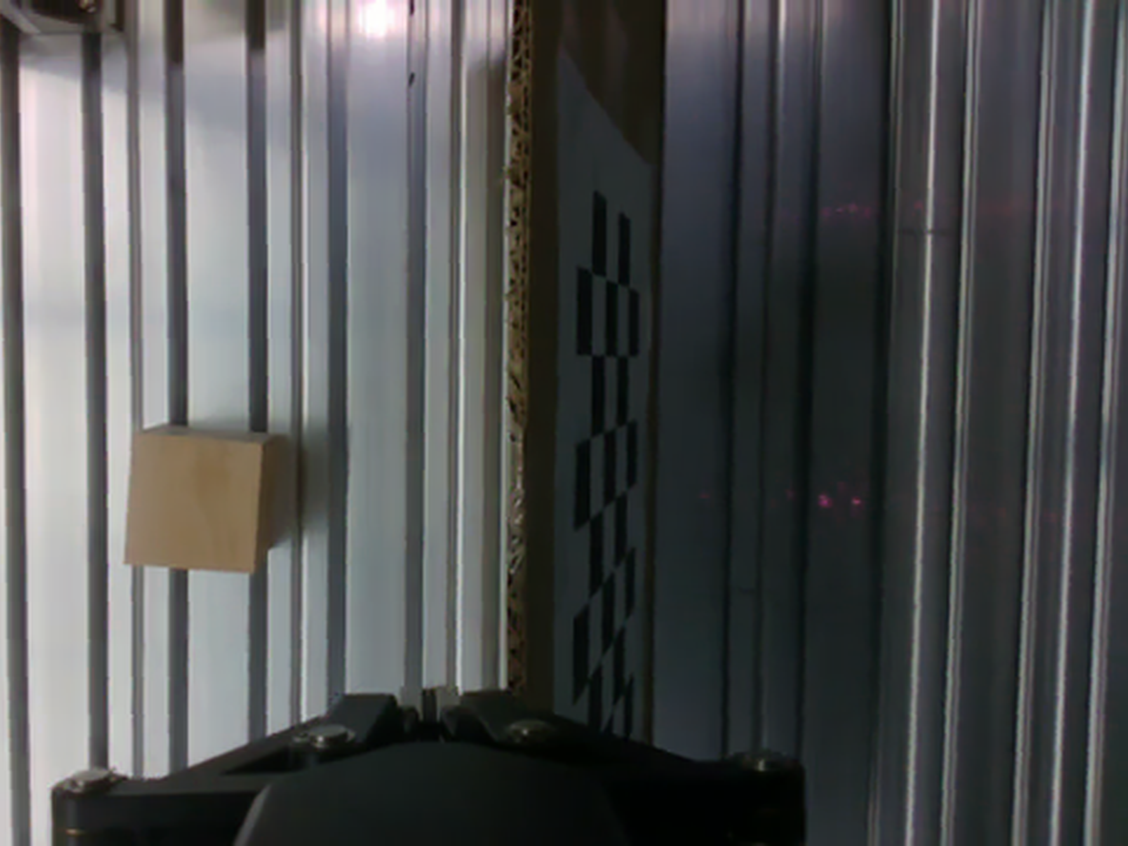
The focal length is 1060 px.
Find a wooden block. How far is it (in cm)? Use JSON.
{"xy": [198, 473], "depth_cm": 47.8}
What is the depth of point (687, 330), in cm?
54.4
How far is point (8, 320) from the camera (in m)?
0.529
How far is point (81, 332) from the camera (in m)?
0.531
